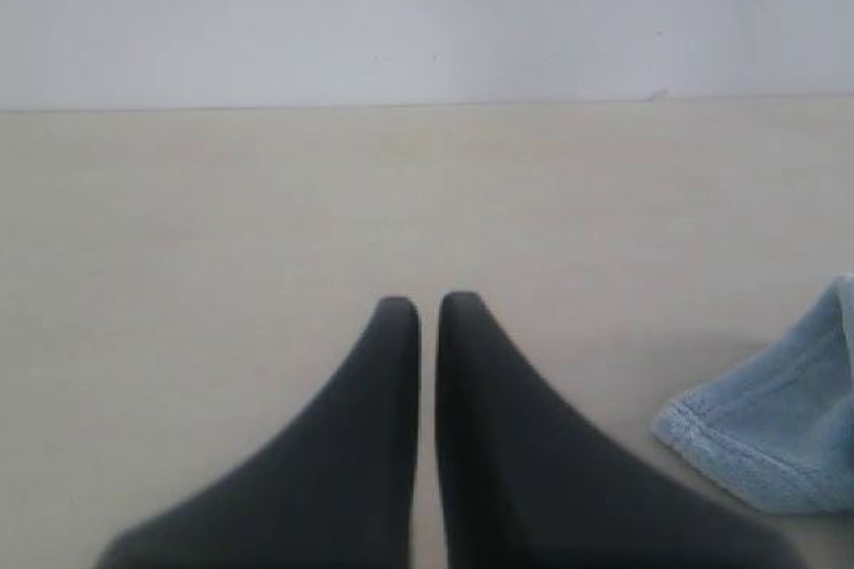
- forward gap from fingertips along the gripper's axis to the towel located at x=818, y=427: 206 mm.
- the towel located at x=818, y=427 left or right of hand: Right.
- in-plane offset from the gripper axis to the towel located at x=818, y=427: 184 mm right, 169 mm down.
